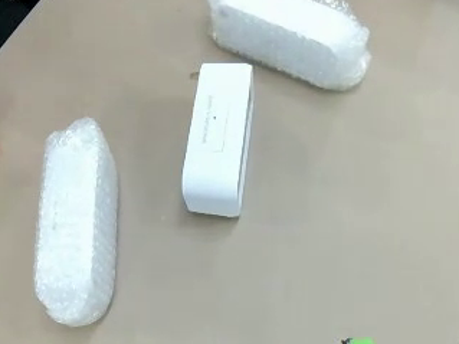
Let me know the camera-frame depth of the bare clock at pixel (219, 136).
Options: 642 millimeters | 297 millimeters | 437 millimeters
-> 437 millimeters
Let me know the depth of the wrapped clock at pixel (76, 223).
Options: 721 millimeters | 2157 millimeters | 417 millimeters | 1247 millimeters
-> 417 millimeters
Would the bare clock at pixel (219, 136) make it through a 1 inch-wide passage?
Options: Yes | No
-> No
